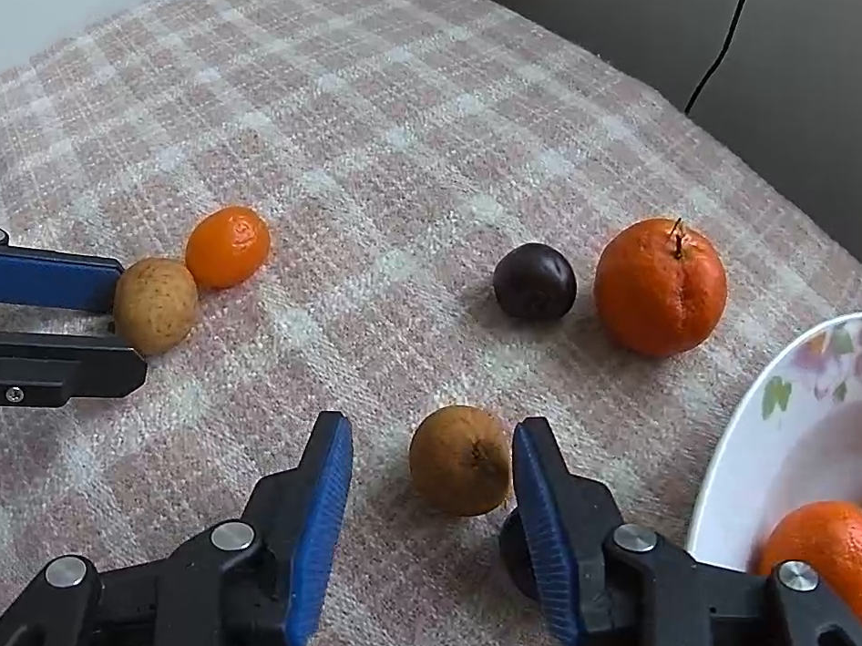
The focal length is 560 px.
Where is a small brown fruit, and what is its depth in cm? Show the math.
Location: (458, 447)
Endpoints: (459, 405), (459, 516)
Size in pixels = 516 - 405 = 111 px
True size ~ 2.7 cm
Distance from the camera = focal length * true size / size in pixels = 560 * 2.7 / 111 = 13.6 cm
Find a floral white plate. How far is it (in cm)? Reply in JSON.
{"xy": [808, 431], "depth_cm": 13.0}
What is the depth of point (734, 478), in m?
0.115
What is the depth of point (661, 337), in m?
0.150
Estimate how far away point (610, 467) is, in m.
0.146
